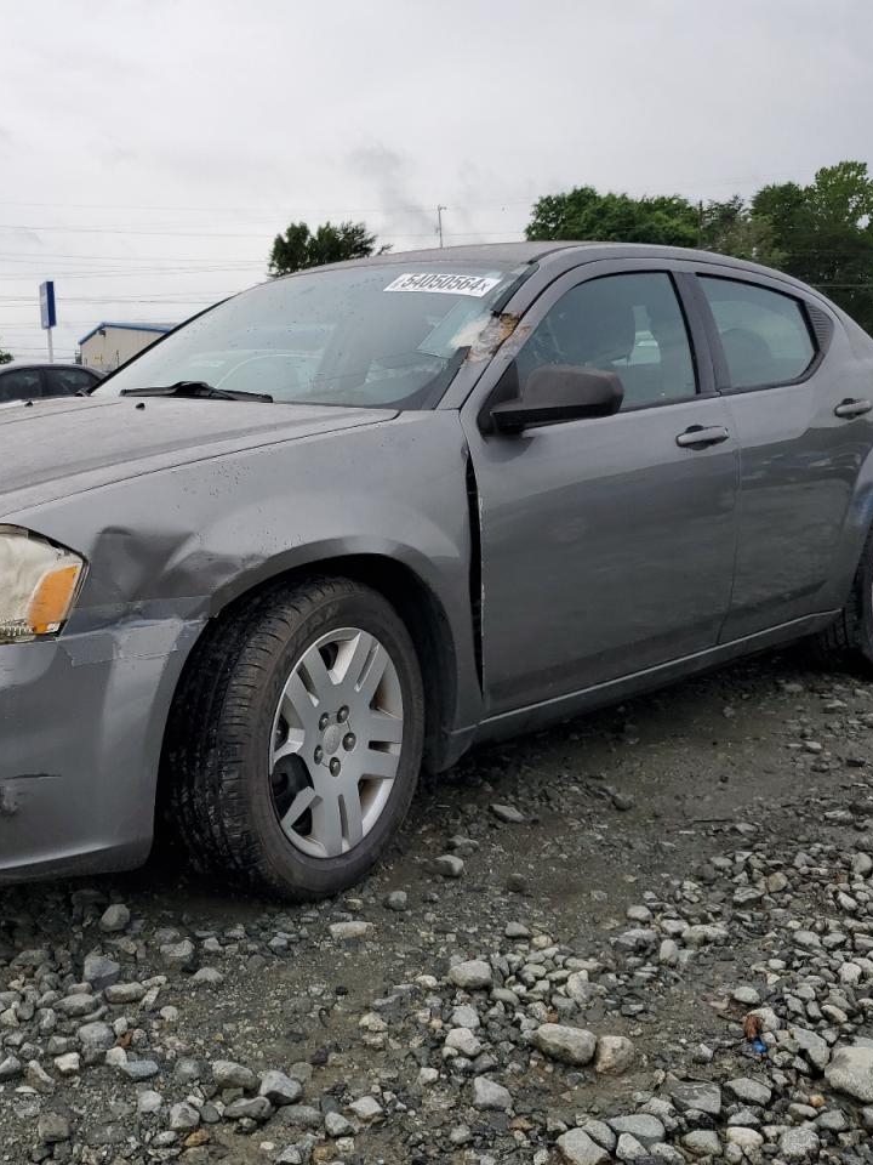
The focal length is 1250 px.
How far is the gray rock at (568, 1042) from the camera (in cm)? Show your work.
Edges: (532, 1038), (596, 1051)
True size ~ 11.8 cm
Apparent size = sqrt((596 - 532)**2 + (1051 - 1038)**2) = 65 px
Depth = focal length * true size / apparent size = 1250 * 11.8 / 65 = 226.9 cm
